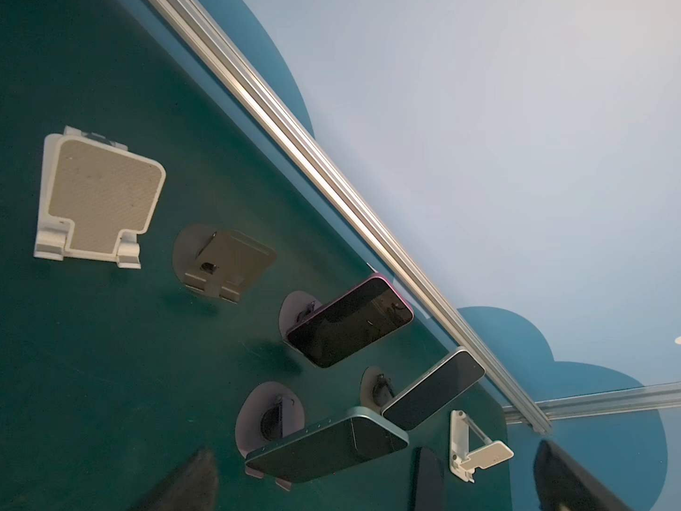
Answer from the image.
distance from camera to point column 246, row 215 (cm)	44
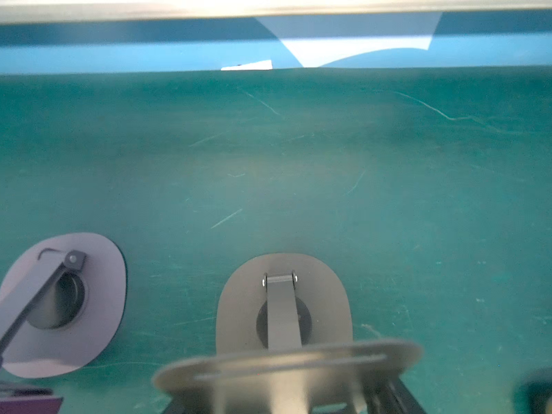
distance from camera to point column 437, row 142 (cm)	18
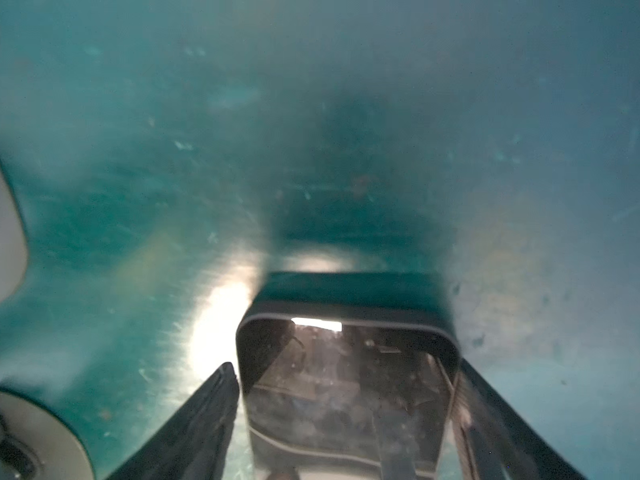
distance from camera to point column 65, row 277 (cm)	10
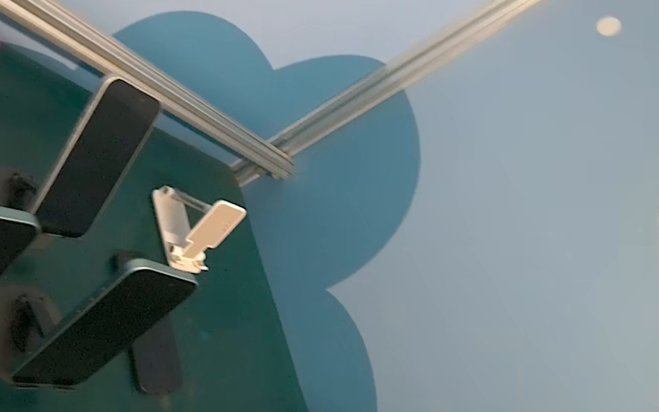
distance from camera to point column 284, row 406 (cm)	72
